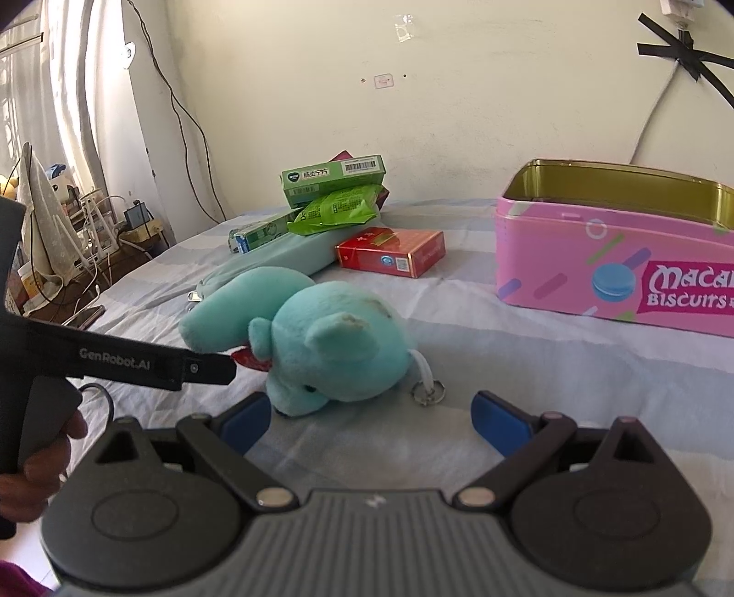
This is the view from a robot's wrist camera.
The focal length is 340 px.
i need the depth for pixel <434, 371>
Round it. The camera is separated from pixel <434, 371> by 0.21 m.
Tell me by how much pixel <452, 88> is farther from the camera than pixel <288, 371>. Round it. With pixel <288, 371> set to zero depth, pixel <452, 88> sits at 0.26 m.
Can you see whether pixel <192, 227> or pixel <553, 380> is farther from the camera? Ranking pixel <192, 227> and pixel <553, 380> by depth, the farther comes out as pixel <192, 227>.
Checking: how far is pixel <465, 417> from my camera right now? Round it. The distance from the camera to pixel <465, 417> is 0.17 m.
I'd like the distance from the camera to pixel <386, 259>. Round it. Pixel <386, 259> lies at roughly 0.32 m from the camera.
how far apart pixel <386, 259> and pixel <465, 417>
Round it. Between pixel <386, 259> and pixel <465, 417>, the distance is 0.19 m.
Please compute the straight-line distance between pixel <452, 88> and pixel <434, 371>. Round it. From pixel <452, 88> to pixel <434, 371> it is 0.43 m.
